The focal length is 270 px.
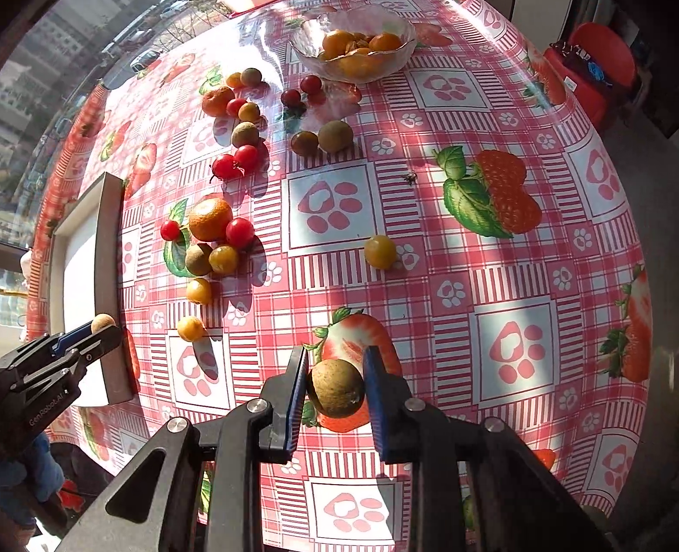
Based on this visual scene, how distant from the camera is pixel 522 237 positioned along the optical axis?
0.541 ft

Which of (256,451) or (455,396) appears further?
(455,396)

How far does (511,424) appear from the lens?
0.142 metres

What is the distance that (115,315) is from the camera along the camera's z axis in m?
0.215

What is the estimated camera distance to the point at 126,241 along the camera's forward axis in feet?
0.786

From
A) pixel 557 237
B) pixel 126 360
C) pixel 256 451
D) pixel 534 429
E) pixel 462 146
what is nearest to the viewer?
pixel 256 451

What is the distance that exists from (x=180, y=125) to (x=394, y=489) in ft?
1.457

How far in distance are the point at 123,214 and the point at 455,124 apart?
0.379 meters

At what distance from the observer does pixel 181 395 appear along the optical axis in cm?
19.3

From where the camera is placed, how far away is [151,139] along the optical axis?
0.267 meters

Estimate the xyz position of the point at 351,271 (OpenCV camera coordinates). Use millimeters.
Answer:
(8, -3, 185)

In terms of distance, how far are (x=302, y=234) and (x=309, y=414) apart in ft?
0.433

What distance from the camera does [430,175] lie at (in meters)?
0.186

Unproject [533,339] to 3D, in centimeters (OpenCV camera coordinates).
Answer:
(14.0, 4.3, 15.1)

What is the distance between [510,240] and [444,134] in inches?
4.02

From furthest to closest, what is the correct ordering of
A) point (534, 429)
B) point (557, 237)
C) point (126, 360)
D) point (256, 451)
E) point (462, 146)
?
point (126, 360)
point (462, 146)
point (557, 237)
point (534, 429)
point (256, 451)

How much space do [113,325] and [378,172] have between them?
0.244 m

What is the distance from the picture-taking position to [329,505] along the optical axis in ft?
0.502

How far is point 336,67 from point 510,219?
0.192 meters

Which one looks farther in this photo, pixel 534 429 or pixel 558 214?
pixel 558 214

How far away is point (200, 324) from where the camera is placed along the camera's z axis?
19.1cm

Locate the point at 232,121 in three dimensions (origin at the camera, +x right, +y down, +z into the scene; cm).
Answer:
(-11.4, -16.8, 23.8)
